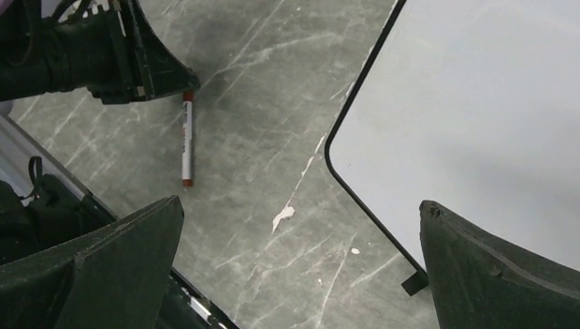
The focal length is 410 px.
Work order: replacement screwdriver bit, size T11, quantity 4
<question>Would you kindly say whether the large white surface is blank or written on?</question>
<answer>Blank, as far as is visible</answer>
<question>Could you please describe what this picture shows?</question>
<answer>A black robotic gripper holds a slim white and reddish-brown marker-like object above a grey marbled surface, beside a large white board with a dark edge, with two dark gripper fingers at the bottom.</answer>
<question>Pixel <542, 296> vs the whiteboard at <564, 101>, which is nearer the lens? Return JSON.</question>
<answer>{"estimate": "pixel <542, 296>"}</answer>
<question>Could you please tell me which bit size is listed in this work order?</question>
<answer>T11</answer>
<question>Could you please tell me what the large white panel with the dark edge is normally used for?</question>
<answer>It looks like a whiteboard, which is normally used for writing or drawing on with erasable markers.</answer>
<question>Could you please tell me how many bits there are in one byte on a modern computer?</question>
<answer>Eight bits</answer>
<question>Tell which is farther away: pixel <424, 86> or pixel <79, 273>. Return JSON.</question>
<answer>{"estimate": "pixel <424, 86>"}</answer>
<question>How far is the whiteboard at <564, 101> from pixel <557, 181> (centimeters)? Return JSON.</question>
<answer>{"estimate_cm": 4.7}</answer>
